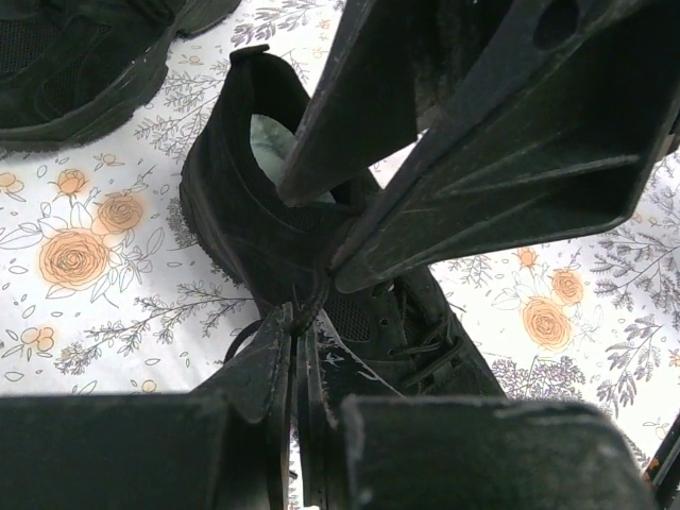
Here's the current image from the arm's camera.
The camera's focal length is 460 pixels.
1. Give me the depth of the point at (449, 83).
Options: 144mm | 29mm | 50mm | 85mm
144mm
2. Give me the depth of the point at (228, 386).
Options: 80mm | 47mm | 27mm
80mm
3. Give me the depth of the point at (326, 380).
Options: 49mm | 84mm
84mm
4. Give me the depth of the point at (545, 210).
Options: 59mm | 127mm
127mm
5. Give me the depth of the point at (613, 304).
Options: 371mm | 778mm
371mm
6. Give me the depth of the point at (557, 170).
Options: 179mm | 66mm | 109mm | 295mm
109mm
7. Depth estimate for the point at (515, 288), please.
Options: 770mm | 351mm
351mm
